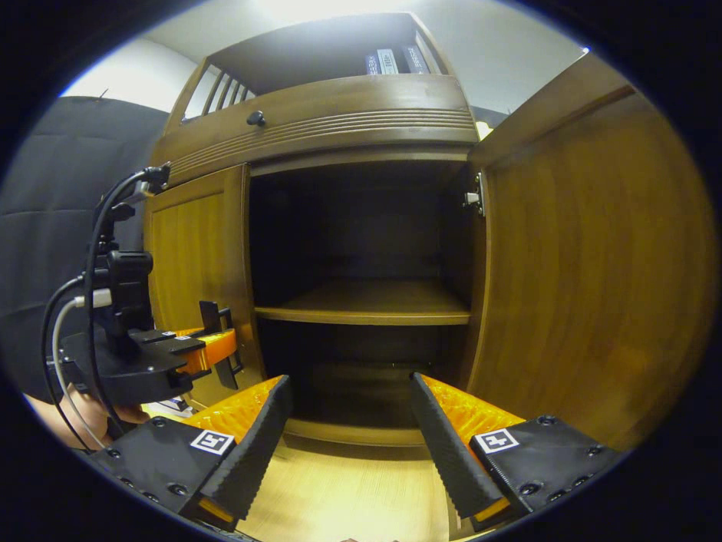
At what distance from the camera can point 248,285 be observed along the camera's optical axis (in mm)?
290

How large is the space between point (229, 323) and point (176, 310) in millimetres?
144

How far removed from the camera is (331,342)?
66.1cm

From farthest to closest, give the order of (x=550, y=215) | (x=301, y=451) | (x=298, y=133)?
(x=301, y=451)
(x=298, y=133)
(x=550, y=215)

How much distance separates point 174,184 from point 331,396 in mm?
586

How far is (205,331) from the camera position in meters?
0.247

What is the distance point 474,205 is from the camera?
0.260 metres

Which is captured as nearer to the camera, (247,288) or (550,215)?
(550,215)

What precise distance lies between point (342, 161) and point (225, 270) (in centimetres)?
21.9

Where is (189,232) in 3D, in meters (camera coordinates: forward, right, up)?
(0.303, -0.260, 0.069)

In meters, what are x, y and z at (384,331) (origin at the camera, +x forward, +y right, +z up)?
(0.644, 0.065, -0.185)

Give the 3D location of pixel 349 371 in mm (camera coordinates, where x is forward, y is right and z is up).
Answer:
(610, -29, -308)

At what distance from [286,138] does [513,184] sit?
0.875ft

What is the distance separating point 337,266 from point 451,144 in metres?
0.455

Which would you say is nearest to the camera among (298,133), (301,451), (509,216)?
(509,216)

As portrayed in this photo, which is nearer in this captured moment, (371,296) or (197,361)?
(197,361)

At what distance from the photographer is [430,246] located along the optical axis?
603mm

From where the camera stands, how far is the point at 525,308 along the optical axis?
0.545ft

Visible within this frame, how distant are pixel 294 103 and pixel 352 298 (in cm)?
35.1

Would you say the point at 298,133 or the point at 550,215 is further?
the point at 298,133

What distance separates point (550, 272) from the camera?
0.132 metres

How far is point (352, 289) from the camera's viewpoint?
0.457m

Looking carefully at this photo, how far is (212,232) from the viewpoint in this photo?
0.293 meters
